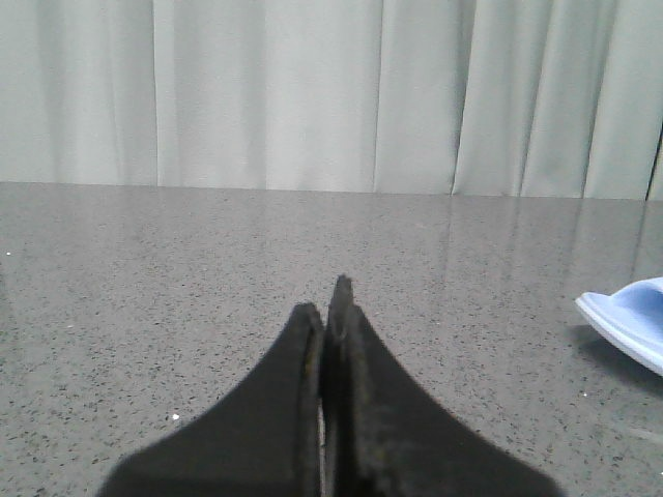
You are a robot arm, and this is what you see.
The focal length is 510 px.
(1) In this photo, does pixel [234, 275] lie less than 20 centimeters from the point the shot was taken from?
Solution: no
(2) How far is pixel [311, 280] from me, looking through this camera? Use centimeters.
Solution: 43.6 centimeters
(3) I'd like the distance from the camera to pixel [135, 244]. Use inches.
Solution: 19.9 inches
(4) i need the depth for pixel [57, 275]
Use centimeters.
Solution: 42.9 centimeters
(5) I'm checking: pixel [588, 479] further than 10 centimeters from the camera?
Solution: yes
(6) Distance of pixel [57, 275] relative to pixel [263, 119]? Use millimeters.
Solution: 365 millimeters
